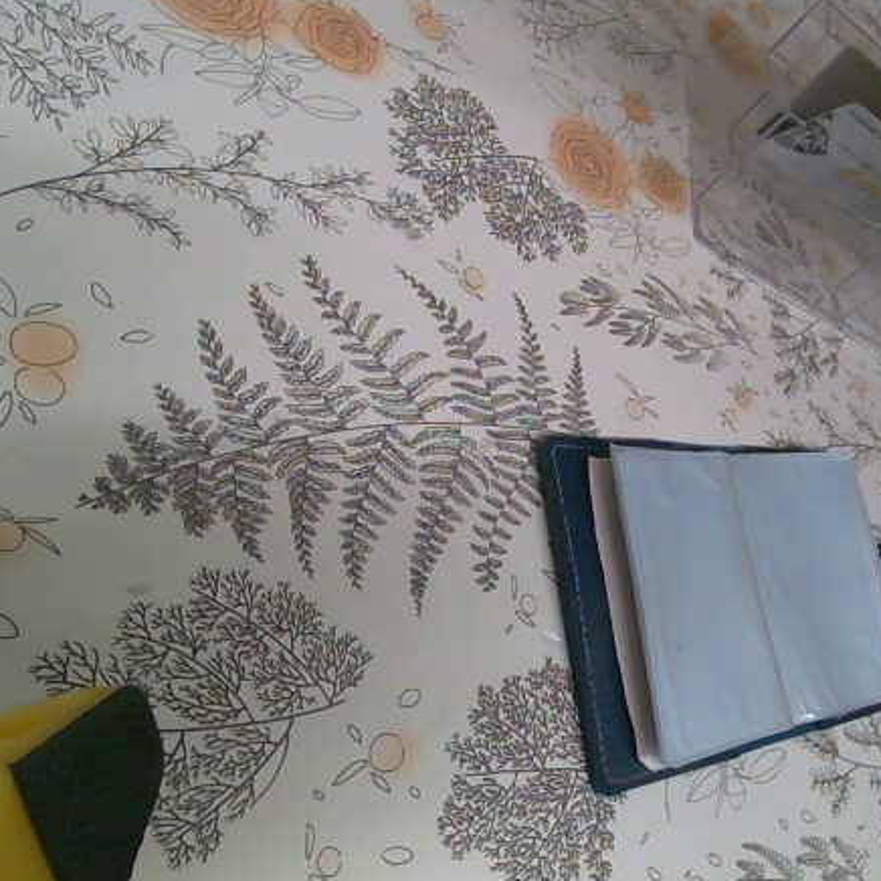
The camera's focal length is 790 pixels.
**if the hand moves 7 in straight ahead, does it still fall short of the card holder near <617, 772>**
no

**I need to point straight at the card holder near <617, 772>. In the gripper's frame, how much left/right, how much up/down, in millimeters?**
24 mm to the right and 108 mm down

